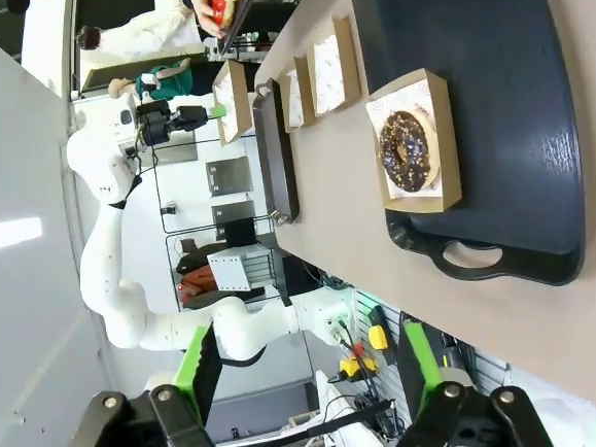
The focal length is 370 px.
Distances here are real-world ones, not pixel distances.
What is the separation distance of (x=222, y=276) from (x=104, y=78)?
10.598 ft

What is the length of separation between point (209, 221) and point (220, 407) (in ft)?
7.930

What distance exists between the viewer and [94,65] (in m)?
3.780

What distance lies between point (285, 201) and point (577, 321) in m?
0.863

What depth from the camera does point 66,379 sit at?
2596 millimetres

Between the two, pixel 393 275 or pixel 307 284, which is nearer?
pixel 393 275

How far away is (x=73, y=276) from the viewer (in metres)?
3.356

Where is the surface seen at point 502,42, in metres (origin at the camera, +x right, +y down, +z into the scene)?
(0.180, -0.160, 0.268)

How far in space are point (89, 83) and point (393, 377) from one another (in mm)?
4519

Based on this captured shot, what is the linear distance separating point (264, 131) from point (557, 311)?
1.020m

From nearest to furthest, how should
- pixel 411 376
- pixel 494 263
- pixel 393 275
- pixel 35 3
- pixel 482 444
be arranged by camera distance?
pixel 482 444 → pixel 411 376 → pixel 494 263 → pixel 393 275 → pixel 35 3

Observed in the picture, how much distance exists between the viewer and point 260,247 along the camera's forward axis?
2.292 m

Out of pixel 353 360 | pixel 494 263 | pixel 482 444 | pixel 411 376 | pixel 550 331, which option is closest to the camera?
pixel 482 444

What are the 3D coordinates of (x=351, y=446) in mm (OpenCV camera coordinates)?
(177, 736, 1076)

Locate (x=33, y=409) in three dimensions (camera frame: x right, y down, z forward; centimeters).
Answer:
(-186.0, 128.8, 191.1)

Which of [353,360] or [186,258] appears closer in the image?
[353,360]

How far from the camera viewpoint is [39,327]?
2.388 m

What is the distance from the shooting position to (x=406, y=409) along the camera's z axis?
2.685ft

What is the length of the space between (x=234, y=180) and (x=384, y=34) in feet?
13.127

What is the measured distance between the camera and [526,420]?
2.87 inches

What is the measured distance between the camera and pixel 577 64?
20.4 cm

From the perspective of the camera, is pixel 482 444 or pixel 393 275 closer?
pixel 482 444

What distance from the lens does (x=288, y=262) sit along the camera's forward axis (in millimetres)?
1861
